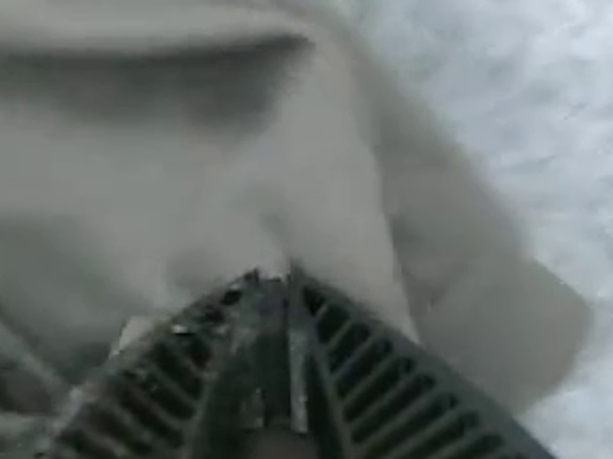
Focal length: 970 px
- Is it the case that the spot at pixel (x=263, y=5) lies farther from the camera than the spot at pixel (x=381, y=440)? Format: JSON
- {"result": true}
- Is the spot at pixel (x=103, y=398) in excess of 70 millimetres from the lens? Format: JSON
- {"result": true}
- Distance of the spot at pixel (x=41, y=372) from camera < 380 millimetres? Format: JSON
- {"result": true}
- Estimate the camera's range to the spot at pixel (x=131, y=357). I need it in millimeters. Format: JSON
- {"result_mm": 114}
